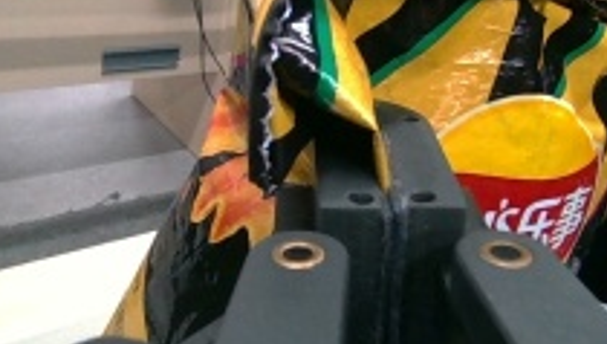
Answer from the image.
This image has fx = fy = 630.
Looking at the spot at pixel column 105, row 307 and the spot at pixel column 114, row 281, the camera sits closer to the spot at pixel column 105, row 307.
The spot at pixel column 30, row 4 sits 1.362 m from the camera.
The picture puts the spot at pixel column 56, row 128 at a depth of 1.965 m.
